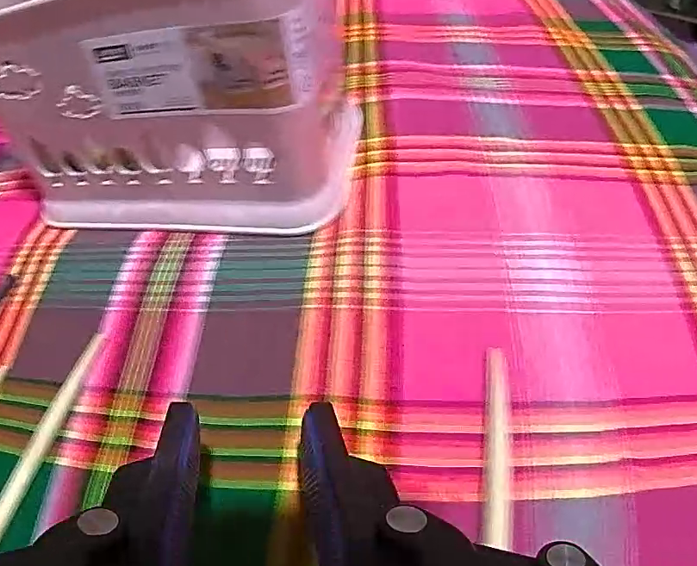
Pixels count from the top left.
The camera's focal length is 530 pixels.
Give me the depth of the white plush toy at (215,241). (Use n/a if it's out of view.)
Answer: n/a
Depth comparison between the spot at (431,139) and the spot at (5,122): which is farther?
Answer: The spot at (431,139)
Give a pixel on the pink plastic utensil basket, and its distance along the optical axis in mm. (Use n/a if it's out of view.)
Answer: (163,71), 157 mm
